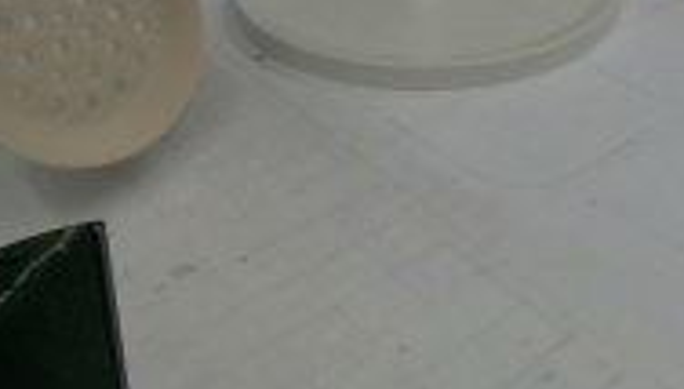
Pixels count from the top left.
### Checking: how far is the surface at (463, 263) from my camera right now in centimeters? A rough figure will do.
27 cm

### Pick the nearer of the surface at (478, 194) and the surface at (642, 45).
the surface at (478, 194)

### Is the camera more than 10 cm away from the surface at (467, 354)?
yes

### What distance is there between the surface at (642, 45) and the surface at (478, 194) in centimeters? A rough figure will do.
14 cm

